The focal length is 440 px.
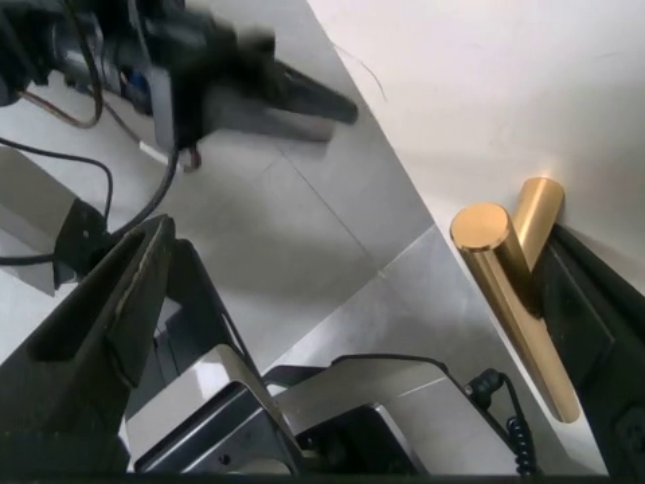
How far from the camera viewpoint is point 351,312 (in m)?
0.971

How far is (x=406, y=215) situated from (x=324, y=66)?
340 millimetres

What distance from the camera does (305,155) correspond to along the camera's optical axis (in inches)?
26.48

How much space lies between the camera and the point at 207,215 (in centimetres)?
67.3

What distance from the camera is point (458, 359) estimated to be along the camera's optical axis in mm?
799

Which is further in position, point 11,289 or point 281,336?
point 281,336

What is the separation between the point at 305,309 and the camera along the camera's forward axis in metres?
0.900

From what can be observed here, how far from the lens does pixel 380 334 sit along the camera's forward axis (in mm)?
922

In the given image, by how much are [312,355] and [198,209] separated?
477mm

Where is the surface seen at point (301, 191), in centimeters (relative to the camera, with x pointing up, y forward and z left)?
(8.0, 70.6, 3.3)

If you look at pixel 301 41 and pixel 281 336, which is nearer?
pixel 301 41

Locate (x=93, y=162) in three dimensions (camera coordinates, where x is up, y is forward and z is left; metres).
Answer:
(0.107, 0.579, 0.307)

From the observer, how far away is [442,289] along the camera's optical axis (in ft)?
2.905

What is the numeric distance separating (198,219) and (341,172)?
24.0 cm

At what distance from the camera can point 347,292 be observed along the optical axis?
91.0 centimetres

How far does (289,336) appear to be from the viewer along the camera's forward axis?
3.061 feet

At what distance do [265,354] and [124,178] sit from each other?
49.9 cm

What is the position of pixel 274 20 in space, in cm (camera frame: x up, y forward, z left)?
(27.3, 53.7, 5.8)

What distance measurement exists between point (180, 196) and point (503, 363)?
605mm

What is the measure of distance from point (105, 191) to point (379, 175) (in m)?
0.426
